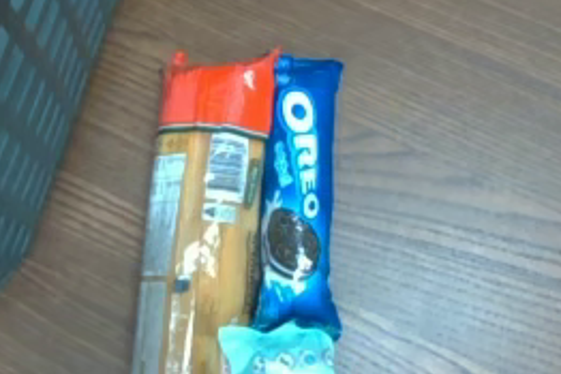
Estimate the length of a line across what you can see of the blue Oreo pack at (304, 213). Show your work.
Physical size ~ 17.8 cm
Edge pixels: (297, 321), (315, 61)
Size in pixels = sqrt((315 - 297)**2 + (321 - 61)**2) = 261 px
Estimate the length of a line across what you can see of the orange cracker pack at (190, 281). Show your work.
Physical size ~ 7.3 cm
Edge pixels: (142, 278), (255, 285)
Size in pixels = sqrt((255 - 142)**2 + (285 - 278)**2) = 113 px
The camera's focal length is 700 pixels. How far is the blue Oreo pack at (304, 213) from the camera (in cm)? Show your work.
Depth = focal length * physical size / size in pixels = 700 * 17.8 / 261 = 47.7 cm
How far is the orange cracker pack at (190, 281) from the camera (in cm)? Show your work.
Depth = focal length * physical size / size in pixels = 700 * 7.3 / 113 = 45.2 cm
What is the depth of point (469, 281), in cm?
48.2
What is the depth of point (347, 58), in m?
0.52
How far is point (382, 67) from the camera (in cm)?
52.2
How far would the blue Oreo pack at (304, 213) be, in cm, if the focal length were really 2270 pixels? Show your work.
Depth = focal length * physical size / size in pixels = 2270 * 17.8 / 261 = 154.8 cm
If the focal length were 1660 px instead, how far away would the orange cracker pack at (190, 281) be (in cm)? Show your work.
Depth = focal length * physical size / size in pixels = 1660 * 7.3 / 113 = 107.2 cm
